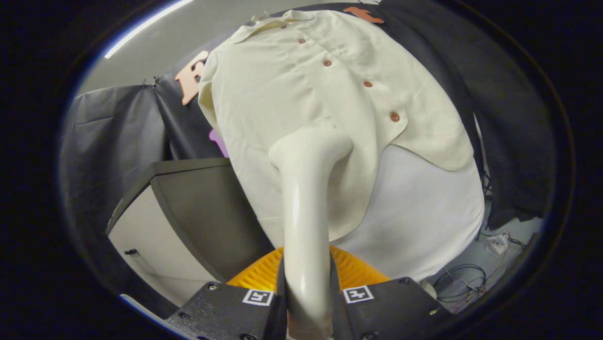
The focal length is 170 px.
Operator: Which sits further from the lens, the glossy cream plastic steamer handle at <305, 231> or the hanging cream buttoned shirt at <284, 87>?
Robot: The hanging cream buttoned shirt
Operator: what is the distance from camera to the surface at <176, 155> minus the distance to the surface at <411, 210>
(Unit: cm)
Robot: 43.3 cm
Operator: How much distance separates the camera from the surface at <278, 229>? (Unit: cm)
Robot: 23.3 cm
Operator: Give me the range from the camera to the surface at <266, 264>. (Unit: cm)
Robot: 10.4 cm
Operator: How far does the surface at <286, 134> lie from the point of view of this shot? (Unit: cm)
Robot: 23.2 cm
